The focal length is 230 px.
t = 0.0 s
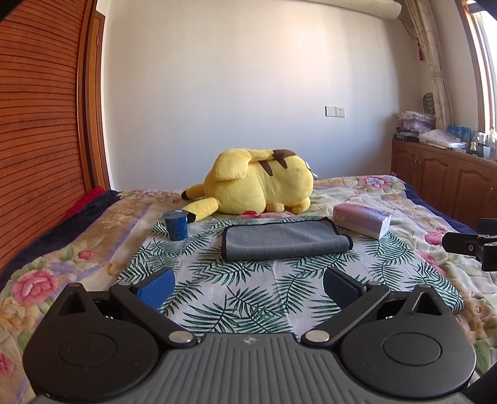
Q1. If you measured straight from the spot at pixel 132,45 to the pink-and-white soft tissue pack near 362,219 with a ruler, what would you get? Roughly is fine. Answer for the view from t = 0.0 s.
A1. 1983 millimeters

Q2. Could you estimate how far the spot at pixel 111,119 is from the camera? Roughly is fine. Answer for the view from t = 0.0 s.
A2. 1502 millimeters

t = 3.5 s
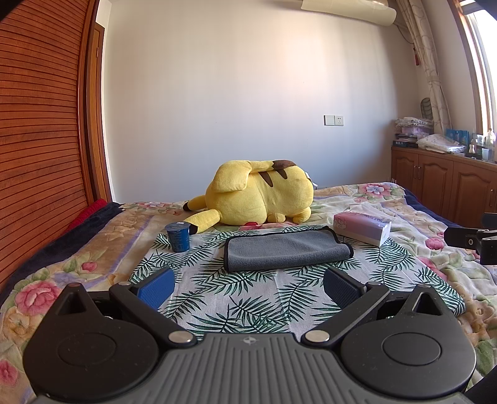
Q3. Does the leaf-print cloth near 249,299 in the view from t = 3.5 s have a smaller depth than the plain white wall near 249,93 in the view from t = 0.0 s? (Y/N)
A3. Y

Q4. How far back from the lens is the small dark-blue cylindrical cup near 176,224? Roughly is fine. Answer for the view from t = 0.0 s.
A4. 535 millimeters

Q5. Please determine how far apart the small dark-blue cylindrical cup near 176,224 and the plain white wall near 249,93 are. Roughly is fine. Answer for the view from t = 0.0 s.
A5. 1347 millimeters

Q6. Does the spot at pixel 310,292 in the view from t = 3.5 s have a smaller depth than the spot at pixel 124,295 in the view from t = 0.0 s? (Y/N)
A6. N

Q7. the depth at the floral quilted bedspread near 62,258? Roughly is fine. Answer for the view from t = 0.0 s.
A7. 405 millimeters

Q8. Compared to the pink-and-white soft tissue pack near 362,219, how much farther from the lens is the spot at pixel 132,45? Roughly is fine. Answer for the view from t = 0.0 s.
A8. 744 millimeters

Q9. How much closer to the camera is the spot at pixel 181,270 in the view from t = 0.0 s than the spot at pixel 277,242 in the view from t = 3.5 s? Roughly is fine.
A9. 133 millimeters

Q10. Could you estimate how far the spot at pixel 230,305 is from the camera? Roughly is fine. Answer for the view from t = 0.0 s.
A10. 341 millimeters

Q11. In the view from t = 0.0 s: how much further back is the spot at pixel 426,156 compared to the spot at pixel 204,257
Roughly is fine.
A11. 775 millimeters

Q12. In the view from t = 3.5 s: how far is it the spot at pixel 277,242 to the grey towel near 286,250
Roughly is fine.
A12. 50 millimeters

